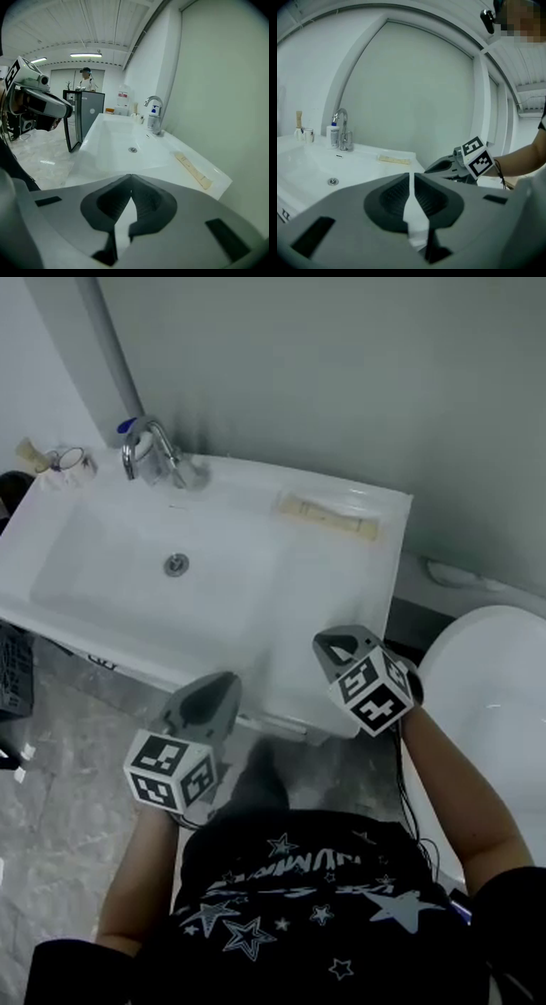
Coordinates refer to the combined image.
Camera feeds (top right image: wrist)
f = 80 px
Operator: I need to know: is the spot at pixel (367, 143) nearer the camera than the pale tube near (394, 160) is?
Robot: No
Operator: How distant is the spot at pixel (367, 143) from the spot at pixel (411, 202) in cm?
Robot: 59.3 cm
Operator: what is distance of the spot at pixel (350, 123) to the camera
(in cm)
Robot: 58.7 cm
Operator: Can you tell how far the spot at pixel (411, 113) is from the camera in cm?
Robot: 71.5 cm
Operator: What's the camera's distance to the spot at pixel (411, 202) in cm?
Robot: 21.1 cm
Operator: I want the one farther from the camera, the spot at pixel (432, 191) or the spot at pixel (442, 172).
Robot: The spot at pixel (442, 172)
Operator: The spot at pixel (350, 123) and the pale tube near (394, 160): distance in cm?
Robot: 49.1 cm
